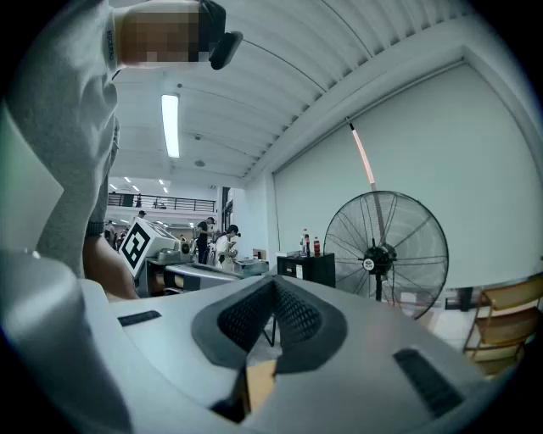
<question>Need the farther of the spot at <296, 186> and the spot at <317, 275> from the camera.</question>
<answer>The spot at <296, 186></answer>
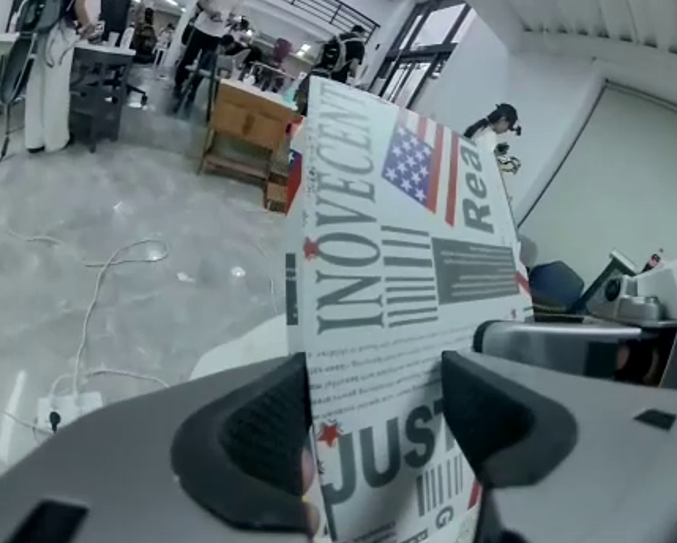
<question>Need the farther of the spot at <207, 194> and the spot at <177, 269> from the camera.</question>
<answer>The spot at <207, 194></answer>
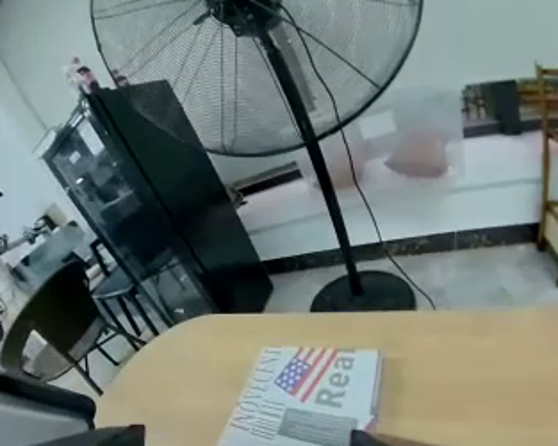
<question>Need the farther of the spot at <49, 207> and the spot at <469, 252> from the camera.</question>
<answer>The spot at <49, 207></answer>
